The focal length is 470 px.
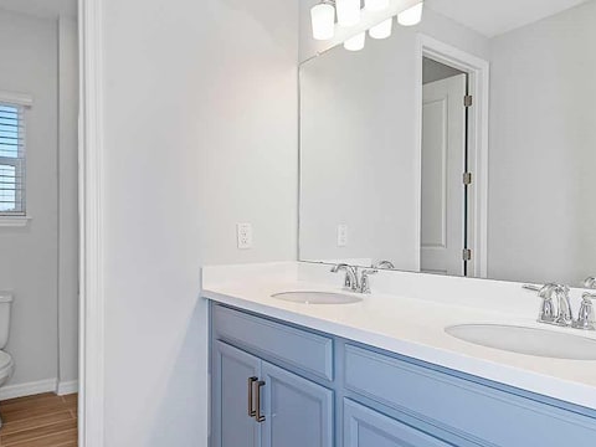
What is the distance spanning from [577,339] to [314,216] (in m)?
1.22

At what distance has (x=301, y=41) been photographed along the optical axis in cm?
220

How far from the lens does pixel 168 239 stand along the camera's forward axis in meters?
1.80

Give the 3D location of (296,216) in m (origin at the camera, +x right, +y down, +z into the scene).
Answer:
(-0.01, -0.03, 2.18)

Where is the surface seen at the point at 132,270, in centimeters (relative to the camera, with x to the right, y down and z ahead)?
(-61, 17, 172)

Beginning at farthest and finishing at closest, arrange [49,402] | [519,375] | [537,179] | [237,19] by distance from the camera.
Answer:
[49,402] > [237,19] > [537,179] > [519,375]

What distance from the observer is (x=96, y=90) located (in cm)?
166

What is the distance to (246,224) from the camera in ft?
6.56

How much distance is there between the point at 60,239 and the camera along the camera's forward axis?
297 cm

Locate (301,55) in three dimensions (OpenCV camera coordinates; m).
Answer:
(0.01, -0.79, 2.20)

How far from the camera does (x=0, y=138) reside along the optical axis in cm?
290

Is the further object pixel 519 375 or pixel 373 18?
pixel 373 18

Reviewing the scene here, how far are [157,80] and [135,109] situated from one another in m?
0.15

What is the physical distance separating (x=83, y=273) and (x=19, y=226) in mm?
1598

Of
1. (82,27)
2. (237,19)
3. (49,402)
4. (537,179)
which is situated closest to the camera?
(537,179)

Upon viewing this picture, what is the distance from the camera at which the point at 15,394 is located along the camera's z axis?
2912 mm

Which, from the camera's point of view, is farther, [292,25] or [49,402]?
[49,402]

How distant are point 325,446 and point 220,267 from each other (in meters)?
0.85

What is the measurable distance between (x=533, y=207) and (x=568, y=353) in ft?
1.47

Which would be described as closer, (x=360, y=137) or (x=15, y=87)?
(x=360, y=137)

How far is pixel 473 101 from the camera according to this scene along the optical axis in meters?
1.55

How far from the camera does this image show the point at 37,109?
9.82 ft

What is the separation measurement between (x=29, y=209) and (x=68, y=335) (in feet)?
2.79
